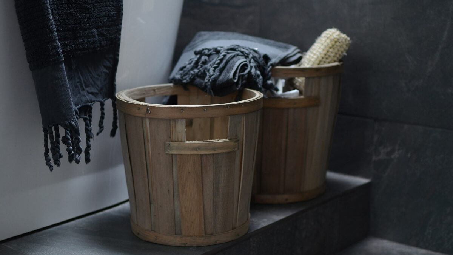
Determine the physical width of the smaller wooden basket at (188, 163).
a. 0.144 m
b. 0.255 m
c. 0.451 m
b.

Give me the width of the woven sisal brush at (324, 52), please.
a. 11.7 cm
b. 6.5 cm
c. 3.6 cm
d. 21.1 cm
b.

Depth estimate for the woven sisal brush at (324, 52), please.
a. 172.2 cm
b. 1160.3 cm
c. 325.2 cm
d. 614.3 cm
a.

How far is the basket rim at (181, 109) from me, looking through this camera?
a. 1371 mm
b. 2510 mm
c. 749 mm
a.

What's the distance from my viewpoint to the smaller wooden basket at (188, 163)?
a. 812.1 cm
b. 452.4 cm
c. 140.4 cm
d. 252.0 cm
c.

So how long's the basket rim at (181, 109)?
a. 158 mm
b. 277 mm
b.

